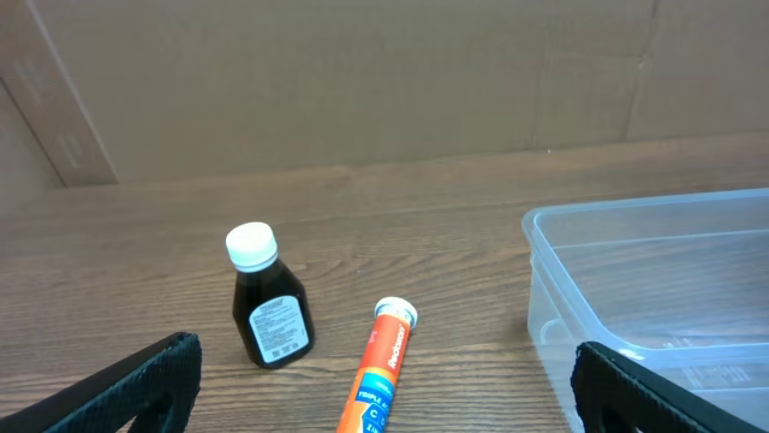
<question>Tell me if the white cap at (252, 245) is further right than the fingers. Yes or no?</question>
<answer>no</answer>
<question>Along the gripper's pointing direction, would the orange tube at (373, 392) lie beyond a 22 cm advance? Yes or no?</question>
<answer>no</answer>
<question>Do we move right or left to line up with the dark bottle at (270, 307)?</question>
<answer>left</answer>
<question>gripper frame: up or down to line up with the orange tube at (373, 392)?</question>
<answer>down</answer>
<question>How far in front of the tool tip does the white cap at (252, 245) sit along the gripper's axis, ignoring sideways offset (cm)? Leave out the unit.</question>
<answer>14.7</answer>
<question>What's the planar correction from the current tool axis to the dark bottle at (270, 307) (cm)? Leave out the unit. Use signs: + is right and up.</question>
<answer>[-7.8, -10.0]</answer>
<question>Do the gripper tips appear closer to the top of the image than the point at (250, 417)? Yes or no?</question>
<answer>yes</answer>
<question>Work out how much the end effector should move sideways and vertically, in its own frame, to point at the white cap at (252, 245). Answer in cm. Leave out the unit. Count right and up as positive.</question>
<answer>[-8.5, -5.5]</answer>
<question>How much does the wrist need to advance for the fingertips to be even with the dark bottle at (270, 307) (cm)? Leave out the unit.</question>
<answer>14.2</answer>
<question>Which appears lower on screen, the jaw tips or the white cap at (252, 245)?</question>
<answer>the jaw tips</answer>
